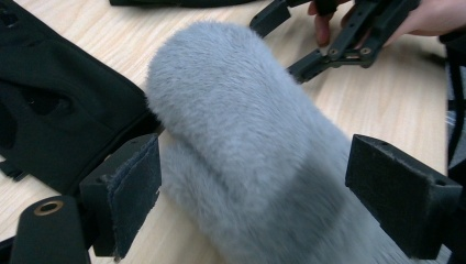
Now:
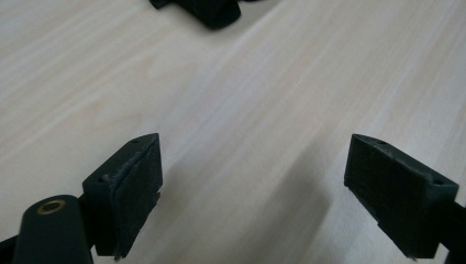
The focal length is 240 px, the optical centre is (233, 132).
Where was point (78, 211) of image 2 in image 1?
on the gripper
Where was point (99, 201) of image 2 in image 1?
on the gripper
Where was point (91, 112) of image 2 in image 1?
out of view
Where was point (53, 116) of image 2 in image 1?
out of view
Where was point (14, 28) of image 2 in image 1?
out of view
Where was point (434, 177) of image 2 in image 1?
on the gripper
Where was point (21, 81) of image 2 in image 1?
out of view
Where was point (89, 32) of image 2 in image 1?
out of view
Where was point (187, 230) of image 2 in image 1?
out of view
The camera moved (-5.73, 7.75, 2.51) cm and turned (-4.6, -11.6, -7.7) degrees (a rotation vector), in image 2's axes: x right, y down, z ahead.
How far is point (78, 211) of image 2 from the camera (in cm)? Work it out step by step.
In image 1: it moves with the camera, so can't triangulate
Depth by eye: about 5.6 cm
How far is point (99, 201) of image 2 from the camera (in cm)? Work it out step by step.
In image 1: it moves with the camera, so can't triangulate
Depth by eye: about 6.0 cm
